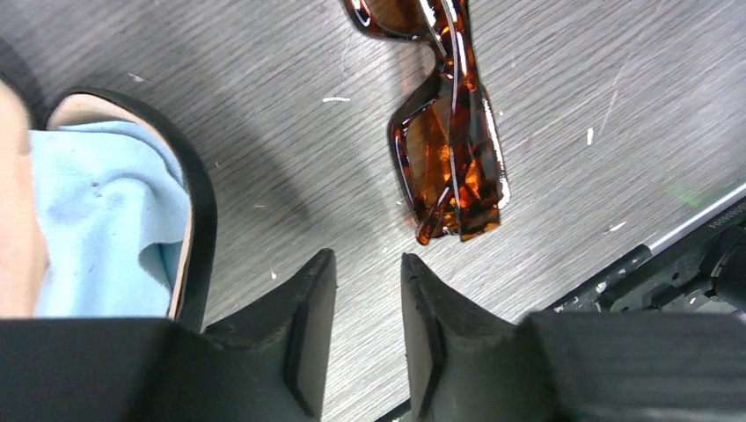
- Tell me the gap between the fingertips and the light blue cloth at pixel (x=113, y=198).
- about 86 millimetres
